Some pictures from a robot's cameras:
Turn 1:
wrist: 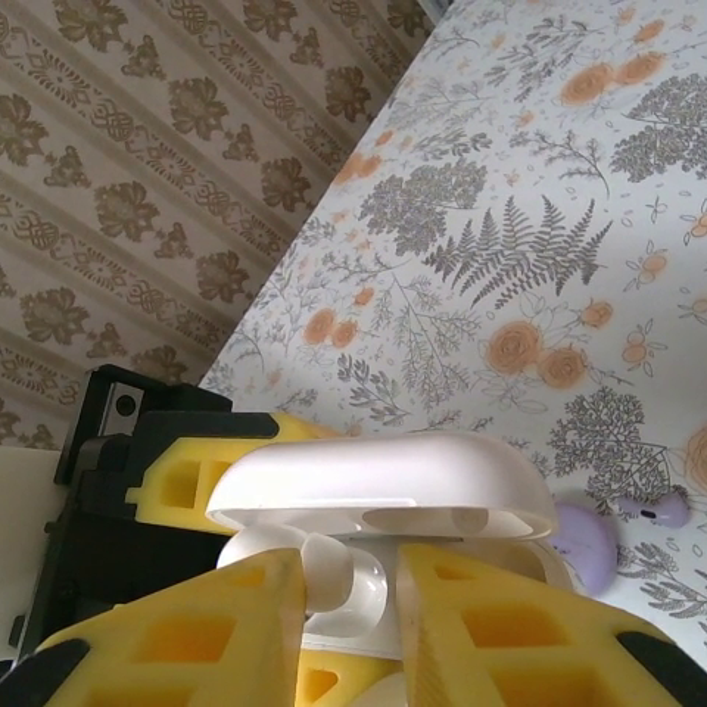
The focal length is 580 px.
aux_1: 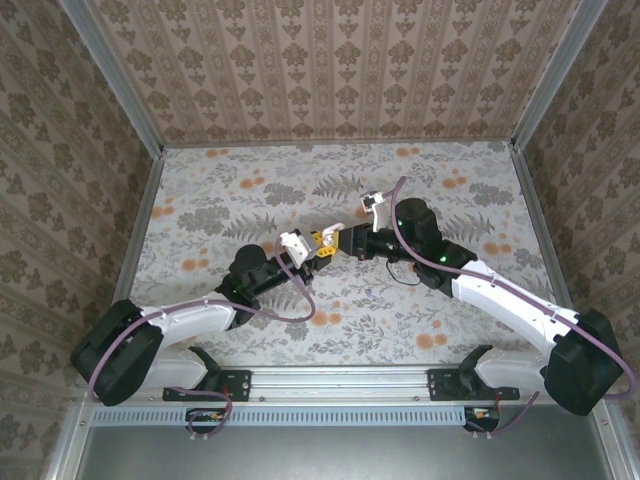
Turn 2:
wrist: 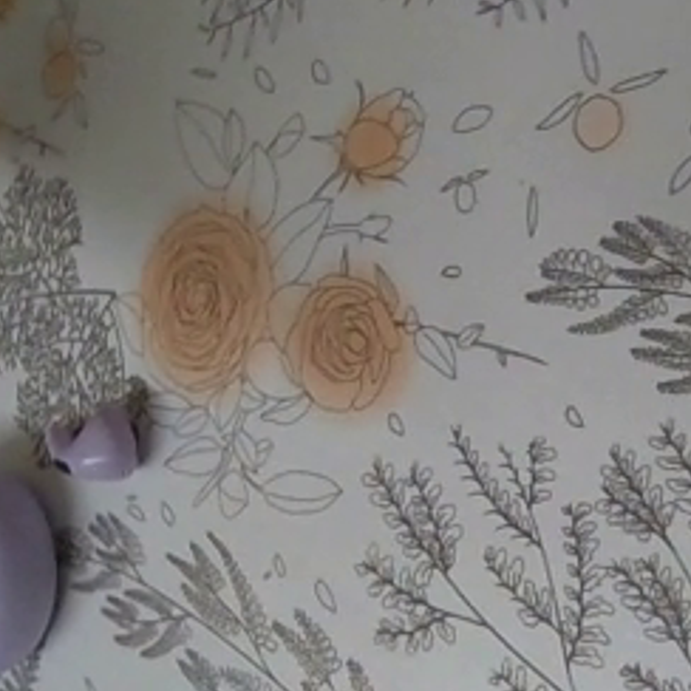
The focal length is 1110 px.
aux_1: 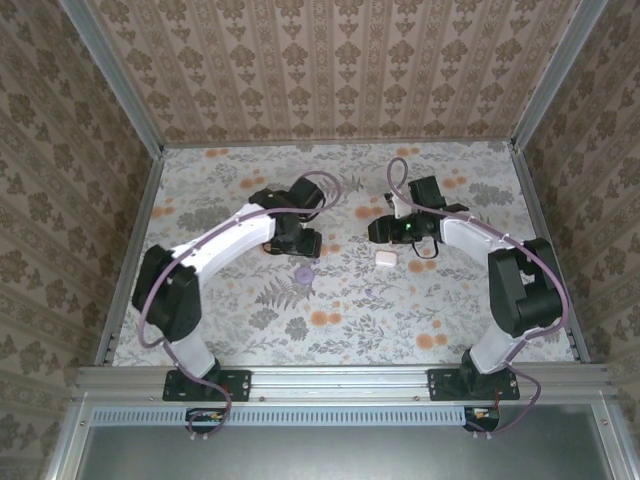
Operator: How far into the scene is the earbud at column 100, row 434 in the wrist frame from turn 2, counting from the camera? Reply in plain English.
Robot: Roughly 23.5 cm.
